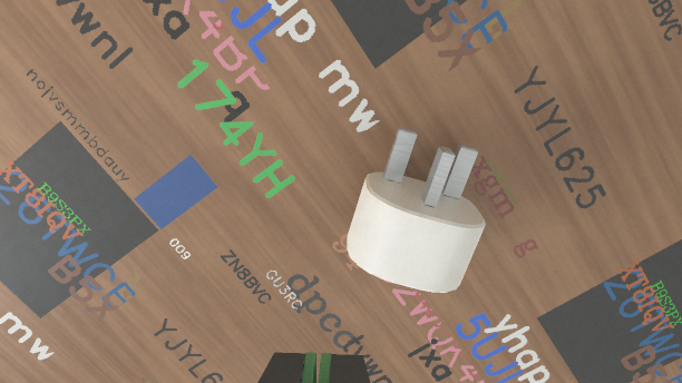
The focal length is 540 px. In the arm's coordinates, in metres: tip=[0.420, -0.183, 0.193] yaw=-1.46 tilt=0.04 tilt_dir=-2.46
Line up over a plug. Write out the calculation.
Plug: at (415, 221)
Where the gripper would land: (329, 209)
Gap right in the picture ≈ 0.027 m
Gap up in the picture ≈ 0.012 m, after correcting for the viewing angle (in raw pixels, the point is below the landing spot)
Picture right, in the arm's axes = (cos(yaw), sin(yaw)) = (cos(-1.46), sin(-1.46)) = (0.111, -0.994)
Picture up, in the arm's axes = (-sin(yaw), cos(yaw)) = (0.994, 0.111)
Move = gap right · picture right + gap up · picture up = 0.027 · (0.111, -0.994) + 0.012 · (0.994, 0.111) = (0.015, -0.026) m
Goal = tip + move = (0.420, -0.183) + (0.015, -0.026) = (0.435, -0.209) m
Length of the move = √(0.015² + (-0.026)²) = 0.030 m
Already lined up (within 0.02 m)? 0.030 ≥ 0.02, so no
